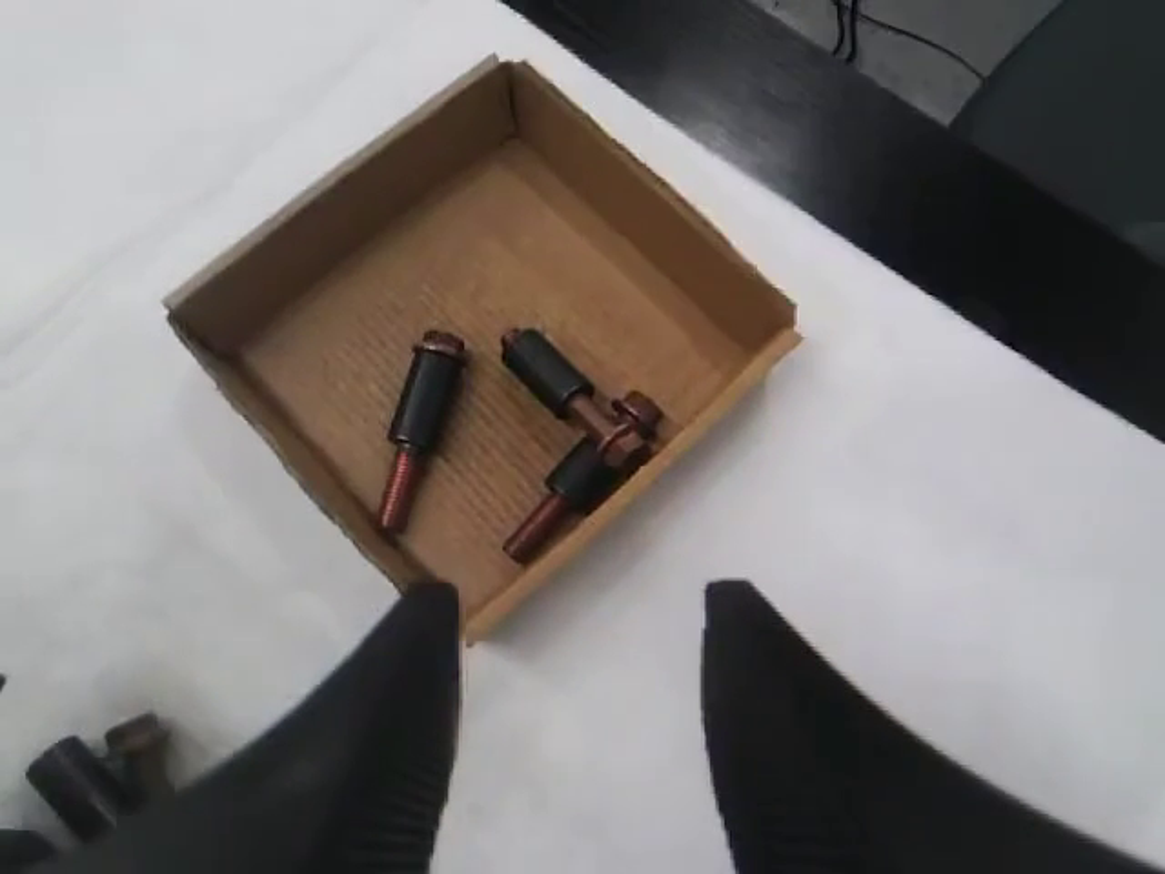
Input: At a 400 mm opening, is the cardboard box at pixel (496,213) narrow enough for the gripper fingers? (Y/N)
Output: Y
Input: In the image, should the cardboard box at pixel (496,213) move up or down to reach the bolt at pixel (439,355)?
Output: Down
